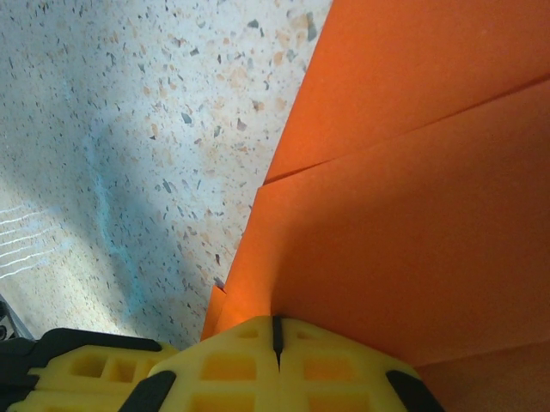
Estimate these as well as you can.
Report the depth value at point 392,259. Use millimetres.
Point 392,259 lies at roughly 64 millimetres from the camera.
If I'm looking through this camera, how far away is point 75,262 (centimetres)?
Along the camera's viewing axis, point 75,262 is 20.2 centimetres out.
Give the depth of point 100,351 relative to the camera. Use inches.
The camera sees point 100,351 at a depth of 4.5 inches.
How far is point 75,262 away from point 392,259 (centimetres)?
From point 75,262 to point 392,259 it is 20.1 centimetres.
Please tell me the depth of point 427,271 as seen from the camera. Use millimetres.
Relative to the camera, point 427,271 sits at a depth of 61 millimetres.
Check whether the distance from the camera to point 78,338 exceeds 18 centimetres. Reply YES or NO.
NO
